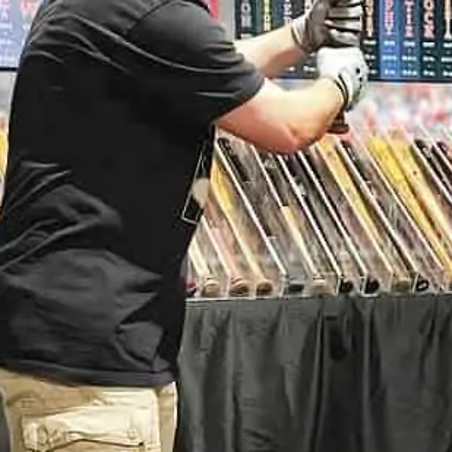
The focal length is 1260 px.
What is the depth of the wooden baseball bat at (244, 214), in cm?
329.3
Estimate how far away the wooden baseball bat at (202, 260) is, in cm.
313.7
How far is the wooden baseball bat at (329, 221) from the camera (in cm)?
337.1
